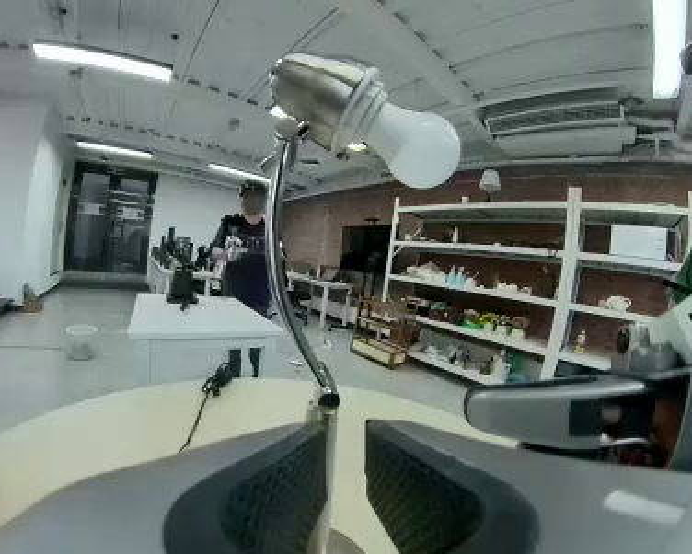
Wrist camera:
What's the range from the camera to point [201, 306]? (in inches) 54.5
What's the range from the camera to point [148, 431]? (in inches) 15.0
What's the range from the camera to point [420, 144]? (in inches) 6.2
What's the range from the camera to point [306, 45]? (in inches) 79.3
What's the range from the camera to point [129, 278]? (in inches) 190.2
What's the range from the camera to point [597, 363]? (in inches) 69.8
